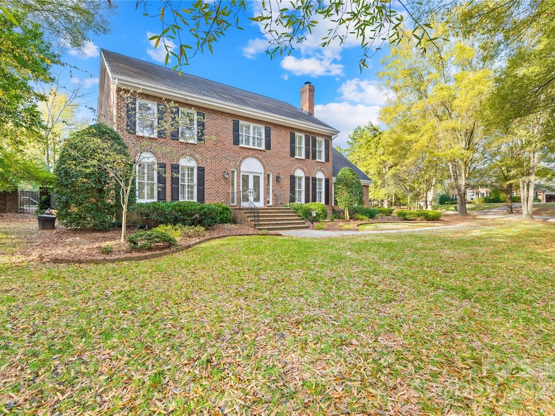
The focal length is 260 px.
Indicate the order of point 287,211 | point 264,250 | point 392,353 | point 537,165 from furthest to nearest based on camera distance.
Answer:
point 537,165 > point 287,211 > point 264,250 > point 392,353

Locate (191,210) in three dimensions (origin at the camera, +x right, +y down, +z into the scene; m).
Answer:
(-3.16, 0.09, 9.37)

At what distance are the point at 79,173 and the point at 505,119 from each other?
12.5 meters

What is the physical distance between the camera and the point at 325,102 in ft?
60.6

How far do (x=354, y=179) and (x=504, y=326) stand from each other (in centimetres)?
1378

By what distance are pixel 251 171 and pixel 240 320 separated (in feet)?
36.0

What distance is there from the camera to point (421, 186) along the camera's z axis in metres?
29.3

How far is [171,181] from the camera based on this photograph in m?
10.9

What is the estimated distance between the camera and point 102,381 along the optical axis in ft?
6.57

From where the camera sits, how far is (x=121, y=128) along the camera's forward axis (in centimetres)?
961

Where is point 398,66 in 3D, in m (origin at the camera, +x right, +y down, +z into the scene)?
(8.54, -10.08, 18.60)

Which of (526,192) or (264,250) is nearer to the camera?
(264,250)

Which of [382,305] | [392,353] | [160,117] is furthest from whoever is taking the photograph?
[160,117]

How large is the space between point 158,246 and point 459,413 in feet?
19.9

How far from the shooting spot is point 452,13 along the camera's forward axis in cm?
524

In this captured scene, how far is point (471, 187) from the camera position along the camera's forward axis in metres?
27.0

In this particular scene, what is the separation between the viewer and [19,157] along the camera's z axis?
1194 cm

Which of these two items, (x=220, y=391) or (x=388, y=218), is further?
(x=388, y=218)

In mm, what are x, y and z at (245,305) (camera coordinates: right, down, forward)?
(-418, 1269, 3346)

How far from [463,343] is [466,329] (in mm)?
315

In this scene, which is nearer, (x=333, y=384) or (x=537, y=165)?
(x=333, y=384)

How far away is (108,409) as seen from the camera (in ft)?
5.76

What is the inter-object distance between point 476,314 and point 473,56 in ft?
65.7
